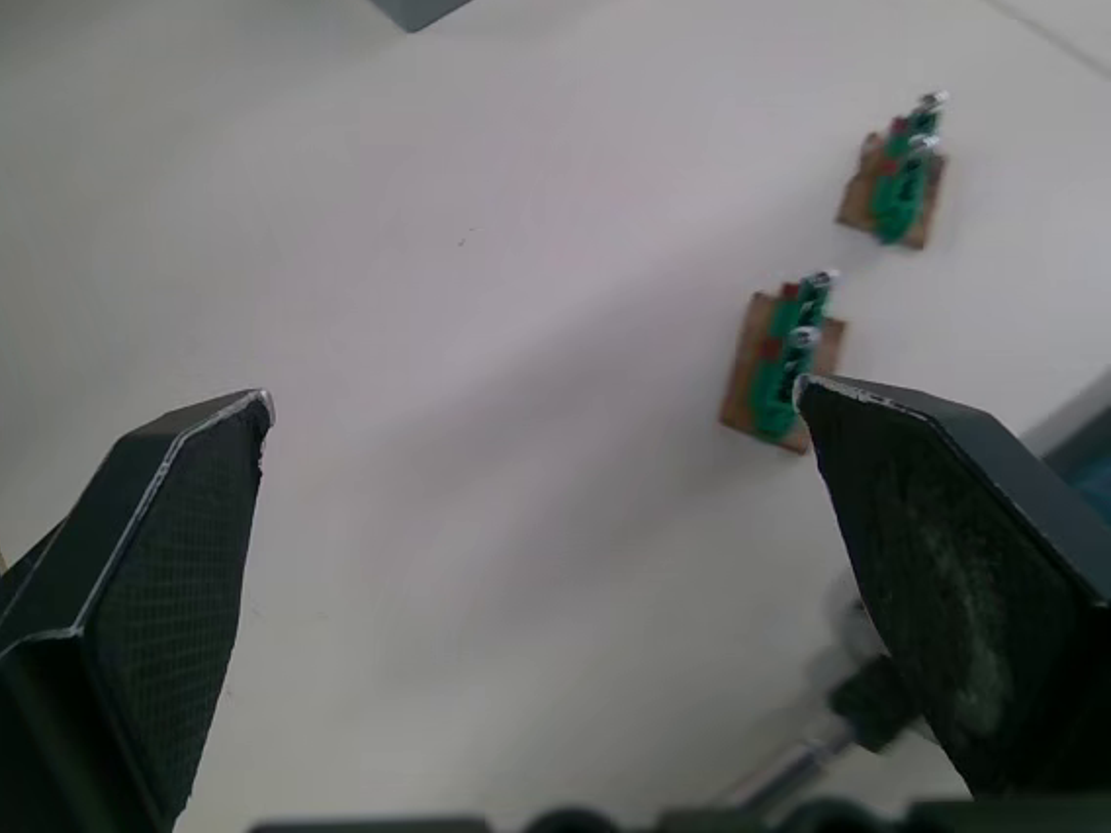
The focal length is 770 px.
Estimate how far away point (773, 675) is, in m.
0.17
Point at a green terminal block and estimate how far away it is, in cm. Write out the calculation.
Location: (787, 354)
Edge pixels: (763, 434), (810, 275)
Apparent span = √((810 − 763)² + (434 − 275)²) = 166 px
Physical span ≈ 4.7 cm
Distance from the camera = focal length × physical span ÷ apparent span = 770 × 4.7 ÷ 166 = 21.8 cm
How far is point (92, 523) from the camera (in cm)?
6.6
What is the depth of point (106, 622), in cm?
6.1
